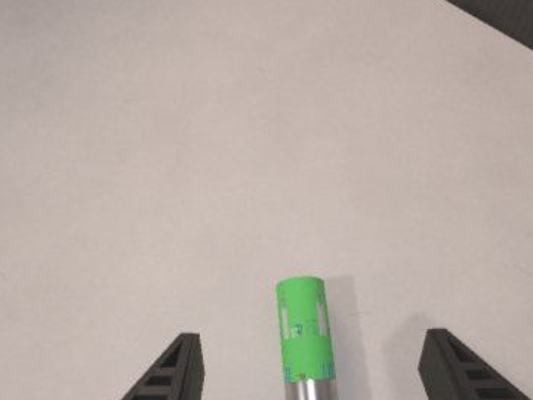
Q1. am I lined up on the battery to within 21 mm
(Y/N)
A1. N

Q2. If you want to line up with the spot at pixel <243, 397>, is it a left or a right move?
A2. left

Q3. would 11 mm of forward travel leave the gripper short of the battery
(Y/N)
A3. Y

